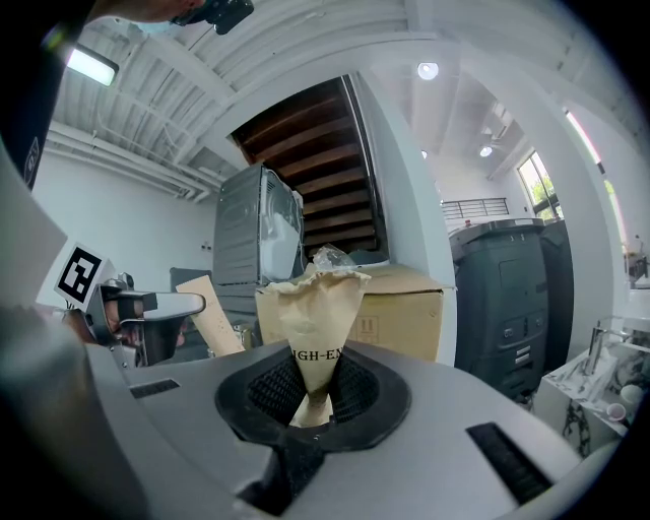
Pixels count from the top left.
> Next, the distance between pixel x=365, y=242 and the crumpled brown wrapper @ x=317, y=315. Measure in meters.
Close to 2.25 meters.
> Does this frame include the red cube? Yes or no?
no
